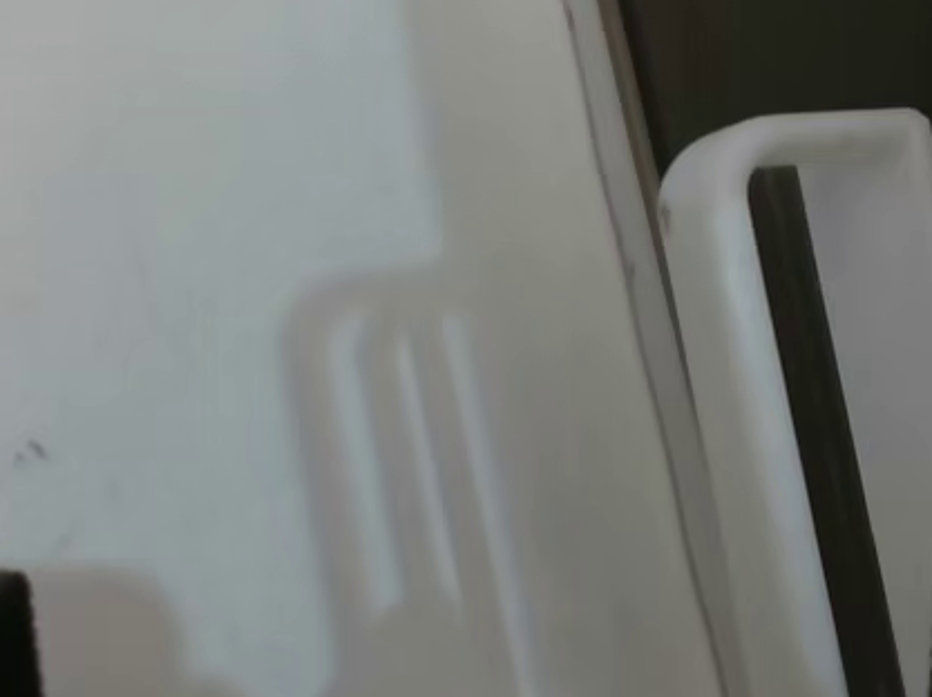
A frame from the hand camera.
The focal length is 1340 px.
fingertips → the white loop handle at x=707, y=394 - 1.4 inches
